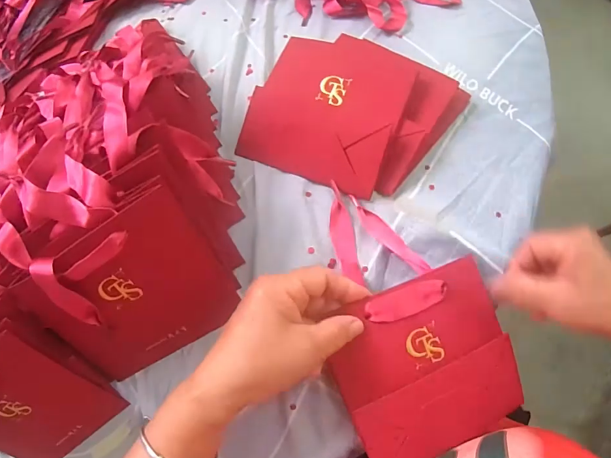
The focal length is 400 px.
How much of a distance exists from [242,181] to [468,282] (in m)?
0.216

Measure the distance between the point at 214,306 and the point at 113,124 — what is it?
16.1 centimetres

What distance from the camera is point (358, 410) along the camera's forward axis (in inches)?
10.39

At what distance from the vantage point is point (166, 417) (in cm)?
22.5

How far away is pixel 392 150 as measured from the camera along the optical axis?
1.109ft

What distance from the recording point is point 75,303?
233 mm

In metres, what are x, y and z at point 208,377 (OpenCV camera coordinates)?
(-0.059, 0.087, 0.224)

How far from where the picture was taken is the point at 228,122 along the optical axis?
1.305ft

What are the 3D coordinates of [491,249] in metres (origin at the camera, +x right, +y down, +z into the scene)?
(0.156, 0.016, 0.312)

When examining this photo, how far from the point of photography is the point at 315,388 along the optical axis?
0.289 metres

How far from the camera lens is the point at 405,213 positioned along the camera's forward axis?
0.339 meters

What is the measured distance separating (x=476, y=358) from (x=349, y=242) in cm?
14.1

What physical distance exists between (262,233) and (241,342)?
5.09 inches

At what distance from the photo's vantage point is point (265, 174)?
36.5 centimetres

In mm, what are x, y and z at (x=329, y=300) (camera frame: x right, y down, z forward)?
(17, 50, 281)

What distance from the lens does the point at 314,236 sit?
339mm

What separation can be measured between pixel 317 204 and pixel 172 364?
186 mm
